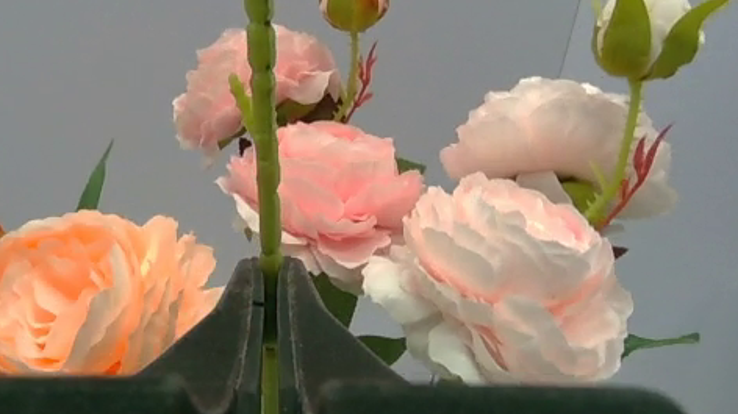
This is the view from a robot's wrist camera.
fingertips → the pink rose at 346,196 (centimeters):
7.2
